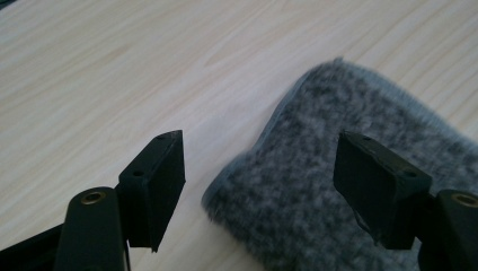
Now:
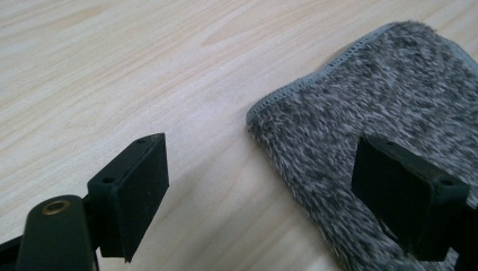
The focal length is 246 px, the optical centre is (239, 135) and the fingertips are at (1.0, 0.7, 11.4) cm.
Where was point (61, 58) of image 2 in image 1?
[103, 88]
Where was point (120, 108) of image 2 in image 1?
[145, 123]
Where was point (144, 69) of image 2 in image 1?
[161, 90]
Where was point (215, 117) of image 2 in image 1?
[217, 124]
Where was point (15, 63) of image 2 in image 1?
[72, 97]
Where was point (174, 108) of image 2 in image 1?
[185, 119]
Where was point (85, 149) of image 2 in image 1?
[122, 156]
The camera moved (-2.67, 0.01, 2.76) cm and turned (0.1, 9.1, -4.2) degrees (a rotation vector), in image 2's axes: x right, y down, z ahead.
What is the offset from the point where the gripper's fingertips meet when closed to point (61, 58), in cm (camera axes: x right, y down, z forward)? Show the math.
In image 1: (103, 88)
Lens distortion: small
With the camera's turn undone = (103, 88) rotated by (-0.1, -9.1, 4.2) degrees = (51, 71)
Disparity in y = 71 - 58 = 13 px
Pixels from centre = 71 - 135 = -64 px
Depth = (focal length · move down - pixels from centre · move ahead) / disparity = (246 · 0.01 - (-64) · 2.76) / 13 = (2.46 - (-176.64)) / 13 = 179.1 / 13 = 13.8 cm
Right of the camera = (x - centre x) · depth / focal length = (61 - 239) · 13.8 / 246 = -10.0 cm
Down from the camera = (y - centre y) · depth / focal length = (58 - 135) · 13.8 / 246 = -4.3 cm
From the fingertips = (right, down, depth) - fingertips = (-10.0, -4.3, 13.8) - (1.0, 0.7, 11.4) = (-11.0, -5.0, 2.4) cm
Between the fingers? no
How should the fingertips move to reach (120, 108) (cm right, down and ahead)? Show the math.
In image 1: (145, 123)
Lens distortion: small
With the camera's turn undone = (145, 123) rotated by (-0.1, -9.1, 4.2) degrees = (98, 114)
Disparity in x = 98 - 120 = -22 px
Pixels from centre = 98 - 239 = -141 px
Depth = (focal length · move right - pixels from centre · move ahead) / disparity = (246 · (-2.67) - (-141) · 2.76) / (-22) = (-656.82 - (-389.16)) / (-22) = -267.66 / (-22) = 12.2 cm
Right of the camera = (x - centre x) · depth / focal length = (120 - 239) · 12.2 / 246 = -5.9 cm
Down from the camera = (y - centre y) · depth / focal length = (108 - 135) · 12.2 / 246 = -1.3 cm
From the fingertips = (right, down, depth) - fingertips = (-5.9, -1.3, 12.2) - (1.0, 0.7, 11.4) = (-6.9, -2.0, 0.8) cm
Between the fingers? no
